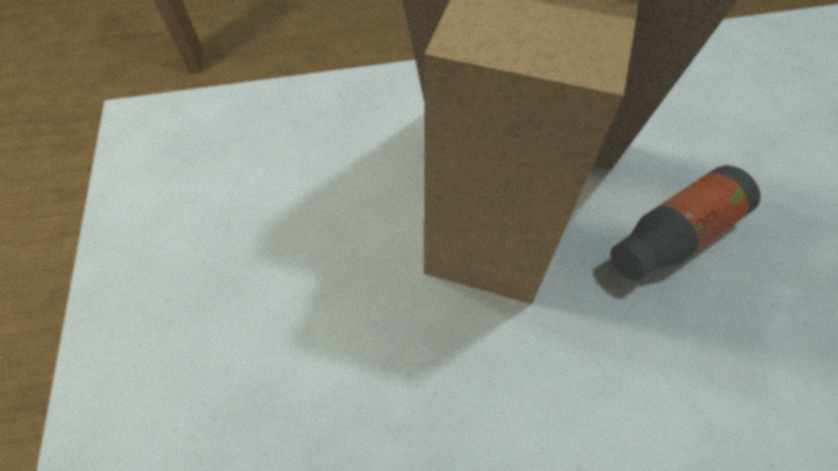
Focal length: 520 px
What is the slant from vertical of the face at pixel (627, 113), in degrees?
20

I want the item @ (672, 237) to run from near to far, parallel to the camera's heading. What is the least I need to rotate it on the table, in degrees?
57

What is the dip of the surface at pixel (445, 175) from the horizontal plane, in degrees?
90

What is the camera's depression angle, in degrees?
58

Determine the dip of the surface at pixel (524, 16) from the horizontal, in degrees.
0

